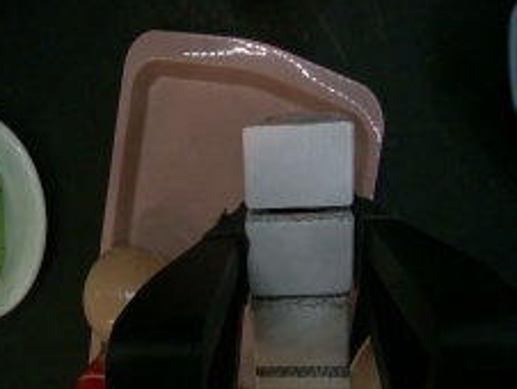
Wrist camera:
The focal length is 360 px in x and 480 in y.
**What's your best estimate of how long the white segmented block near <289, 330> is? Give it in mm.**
30

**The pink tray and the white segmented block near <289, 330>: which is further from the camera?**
pink tray

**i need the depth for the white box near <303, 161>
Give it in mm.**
108

